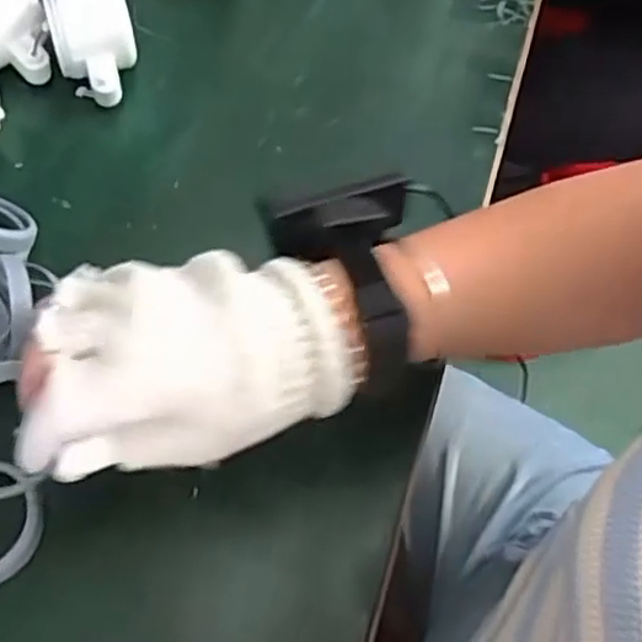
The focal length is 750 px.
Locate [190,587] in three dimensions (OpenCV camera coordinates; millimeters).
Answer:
(-61, 122, 351)

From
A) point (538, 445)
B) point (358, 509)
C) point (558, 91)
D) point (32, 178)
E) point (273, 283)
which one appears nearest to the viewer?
point (273, 283)

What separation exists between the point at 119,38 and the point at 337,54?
0.154 m

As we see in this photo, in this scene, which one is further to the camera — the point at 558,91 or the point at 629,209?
the point at 558,91

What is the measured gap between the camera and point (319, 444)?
0.365 m

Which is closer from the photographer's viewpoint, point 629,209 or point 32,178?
point 629,209

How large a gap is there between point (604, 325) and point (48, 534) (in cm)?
28.7

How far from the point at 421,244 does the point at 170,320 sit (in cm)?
12.9

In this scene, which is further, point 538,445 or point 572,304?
point 538,445

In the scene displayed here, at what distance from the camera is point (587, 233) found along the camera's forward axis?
36.2cm

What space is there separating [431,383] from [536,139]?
1.801 feet

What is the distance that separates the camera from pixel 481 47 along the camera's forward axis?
0.557 metres

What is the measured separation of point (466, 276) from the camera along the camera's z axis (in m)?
0.353

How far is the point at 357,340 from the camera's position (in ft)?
1.047

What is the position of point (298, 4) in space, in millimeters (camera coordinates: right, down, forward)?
(-18, -246, 571)

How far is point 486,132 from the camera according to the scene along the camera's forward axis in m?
0.508

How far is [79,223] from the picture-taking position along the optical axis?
1.500 ft

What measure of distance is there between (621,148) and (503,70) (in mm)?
334

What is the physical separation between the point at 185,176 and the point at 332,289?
193mm

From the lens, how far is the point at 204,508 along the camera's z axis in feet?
1.203

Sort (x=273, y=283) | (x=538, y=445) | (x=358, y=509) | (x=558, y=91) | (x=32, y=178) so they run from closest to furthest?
1. (x=273, y=283)
2. (x=358, y=509)
3. (x=32, y=178)
4. (x=538, y=445)
5. (x=558, y=91)

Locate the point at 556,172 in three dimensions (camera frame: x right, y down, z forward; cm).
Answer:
(25.9, -16.5, 83.7)

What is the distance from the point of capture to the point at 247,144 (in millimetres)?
496
